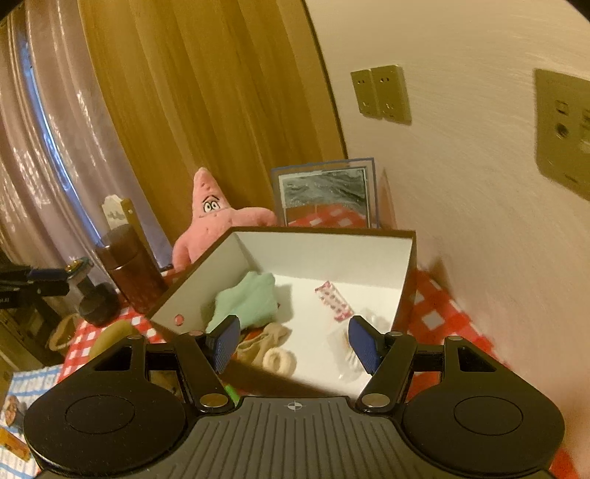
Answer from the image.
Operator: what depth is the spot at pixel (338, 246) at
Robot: The depth is 0.431m.
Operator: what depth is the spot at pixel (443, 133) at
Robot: The depth is 0.280m.
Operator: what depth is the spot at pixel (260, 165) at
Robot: The depth is 0.628m.
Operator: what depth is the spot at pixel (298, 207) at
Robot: The depth is 0.576m.
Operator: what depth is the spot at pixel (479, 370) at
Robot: The depth is 0.072m.
